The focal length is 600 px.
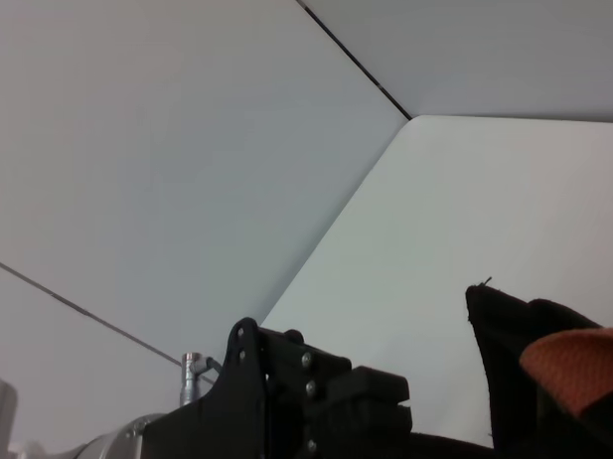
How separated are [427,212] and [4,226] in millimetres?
411

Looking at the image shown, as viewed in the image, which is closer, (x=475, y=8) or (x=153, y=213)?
(x=475, y=8)

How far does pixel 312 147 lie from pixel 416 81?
0.450 ft

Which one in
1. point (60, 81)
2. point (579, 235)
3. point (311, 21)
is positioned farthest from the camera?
point (311, 21)

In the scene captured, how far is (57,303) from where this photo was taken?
601mm

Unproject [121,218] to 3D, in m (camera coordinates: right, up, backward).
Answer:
(-0.186, 0.011, -0.610)

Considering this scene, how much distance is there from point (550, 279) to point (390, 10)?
0.29 meters

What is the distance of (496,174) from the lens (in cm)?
59.1

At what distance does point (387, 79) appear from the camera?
0.70 metres

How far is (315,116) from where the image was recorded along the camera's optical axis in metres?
0.69

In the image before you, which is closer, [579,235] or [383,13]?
[579,235]

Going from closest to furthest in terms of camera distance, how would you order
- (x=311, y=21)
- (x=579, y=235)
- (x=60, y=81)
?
(x=579, y=235) → (x=60, y=81) → (x=311, y=21)

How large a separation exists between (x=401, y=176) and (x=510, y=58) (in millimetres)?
206

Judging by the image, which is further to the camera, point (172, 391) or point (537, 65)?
point (172, 391)

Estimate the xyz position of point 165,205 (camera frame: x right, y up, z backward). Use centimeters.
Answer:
(-14.6, 2.5, -62.8)

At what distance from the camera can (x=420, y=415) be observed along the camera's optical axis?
0.49m

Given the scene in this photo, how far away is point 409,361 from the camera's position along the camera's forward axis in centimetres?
53.0

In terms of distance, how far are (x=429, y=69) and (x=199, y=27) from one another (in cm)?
23.9

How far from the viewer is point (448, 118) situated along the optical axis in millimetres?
709

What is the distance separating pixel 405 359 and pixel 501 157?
0.23 meters

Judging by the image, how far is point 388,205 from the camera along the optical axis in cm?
69.3

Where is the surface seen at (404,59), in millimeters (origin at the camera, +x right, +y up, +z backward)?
(104, 180, -639)

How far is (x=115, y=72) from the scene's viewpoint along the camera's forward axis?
1.881ft
